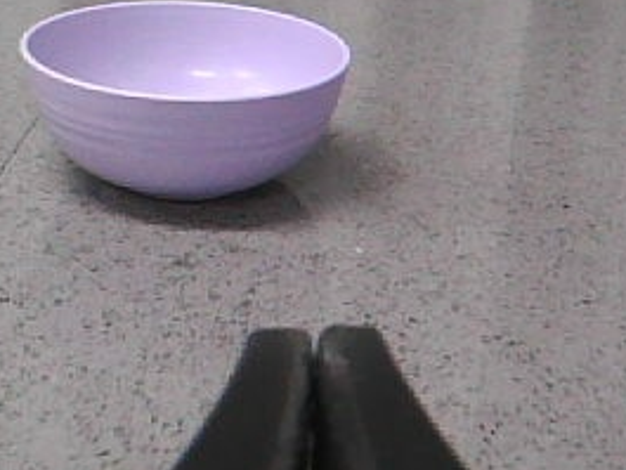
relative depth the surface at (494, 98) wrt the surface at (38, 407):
10.9in
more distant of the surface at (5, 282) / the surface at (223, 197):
the surface at (223, 197)
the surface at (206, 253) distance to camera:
17.3in
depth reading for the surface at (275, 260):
17.3in
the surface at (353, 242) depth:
18.0in
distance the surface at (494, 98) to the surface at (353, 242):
7.9in
